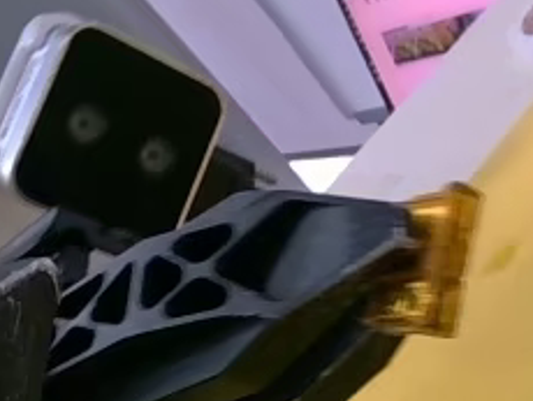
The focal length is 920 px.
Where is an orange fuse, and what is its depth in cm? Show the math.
Location: (439, 256)
Opposite edges: (410, 336), (438, 190)
Apparent size = sqrt((438 - 410)^2 + (336 - 190)^2) = 149 px
Real size: about 1.8 cm
Depth = focal length * real size / apparent size = 920 * 1.8 / 149 = 11.1 cm
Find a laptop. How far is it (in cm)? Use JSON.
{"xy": [415, 17], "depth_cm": 120.0}
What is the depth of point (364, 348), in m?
0.118
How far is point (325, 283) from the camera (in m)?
0.112
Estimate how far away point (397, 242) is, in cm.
10.9
